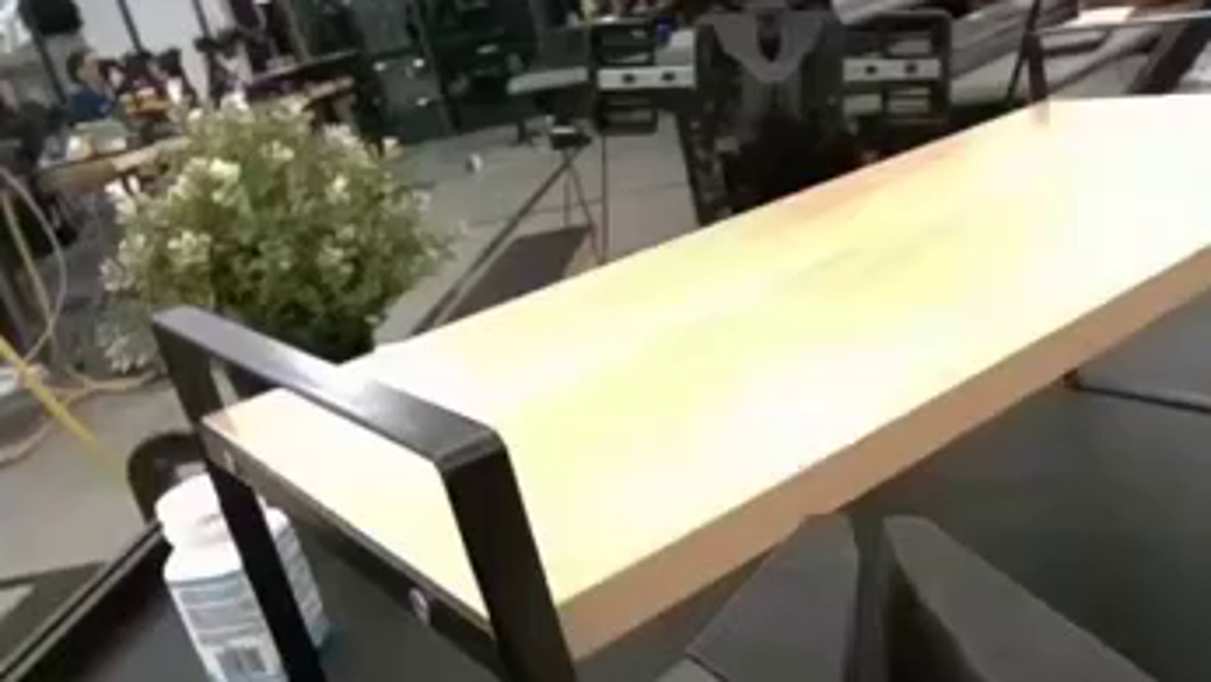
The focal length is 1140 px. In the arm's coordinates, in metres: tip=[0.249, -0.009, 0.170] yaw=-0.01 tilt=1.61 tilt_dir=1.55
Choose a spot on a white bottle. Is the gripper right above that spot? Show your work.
White bottle: at (208, 585)
Where the gripper would land: below the image
Gap right in the image ~ -0.256 m
Gap up in the image ~ 0.305 m
Image right, in the arm's axes = (cos(yaw), sin(yaw)) = (cos(-0.01), sin(-0.01)) = (1.000, -0.010)
Image up, in the arm's axes = (-sin(yaw), cos(yaw)) = (0.010, 1.000)
Move = gap right * image right + gap up * image up = -0.256 * (1.000, -0.010) + 0.305 * (0.010, 1.000) = (-0.253, 0.308) m
Goal = tip + move = (0.249, -0.009) + (-0.253, 0.308) = (-0.004, 0.299) m
Length of the move = sqrt((-0.253)**2 + 0.308**2) = 0.399 m
Lined up (within 0.02 m)? 0.399 >= 0.02, so no
